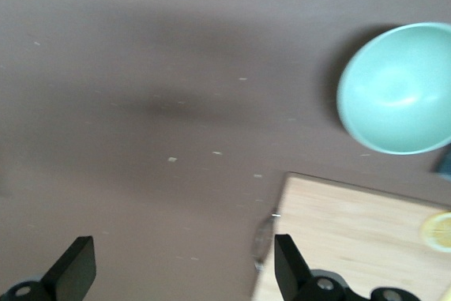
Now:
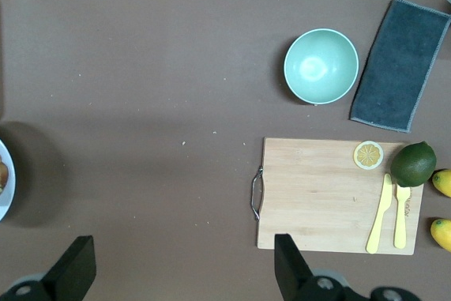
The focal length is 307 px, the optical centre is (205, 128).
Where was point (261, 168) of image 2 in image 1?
[274, 213]
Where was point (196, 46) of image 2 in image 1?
[204, 20]
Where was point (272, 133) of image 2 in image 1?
[302, 168]
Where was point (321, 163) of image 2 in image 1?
[367, 227]
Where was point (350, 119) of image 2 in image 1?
[435, 173]
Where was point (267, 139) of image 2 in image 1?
[292, 179]
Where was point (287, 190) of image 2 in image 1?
[307, 248]
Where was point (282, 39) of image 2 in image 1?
[351, 26]
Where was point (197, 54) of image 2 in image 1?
[204, 34]
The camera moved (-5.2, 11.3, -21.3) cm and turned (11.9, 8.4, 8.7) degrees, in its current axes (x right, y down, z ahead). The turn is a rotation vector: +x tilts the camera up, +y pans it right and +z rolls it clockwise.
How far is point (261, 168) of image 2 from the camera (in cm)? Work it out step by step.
In image 1: (274, 213)
Lens distortion: small
Without the rotation = (274, 213) rotated by (-11.9, -8.4, -8.7) degrees = (249, 274)
Disparity in y = 274 - 168 = 106 px
Pixels from centre = 274 - 128 = 146 px
Depth = (focal length * move down - pixels from centre * move ahead) / disparity = (307 * 11.3 - 146 * (-21.3)) / 106 = (3469.1 - (-3109.8)) / 106 = 6578.9 / 106 = 62.1 cm
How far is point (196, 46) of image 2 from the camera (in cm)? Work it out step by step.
In image 1: (204, 20)
Lens distortion: small
Without the rotation = (204, 20) rotated by (-11.9, -8.4, -8.7) degrees = (149, 91)
Disparity in x = 149 - 196 = -47 px
Pixels from centre = 149 - 205 = -56 px
Depth = (focal length * move right - pixels from centre * move ahead) / disparity = (307 * (-5.2) - (-56) * (-21.3)) / (-47) = (-1596.4 - 1192.8) / (-47) = -2789.2 / (-47) = 59.3 cm
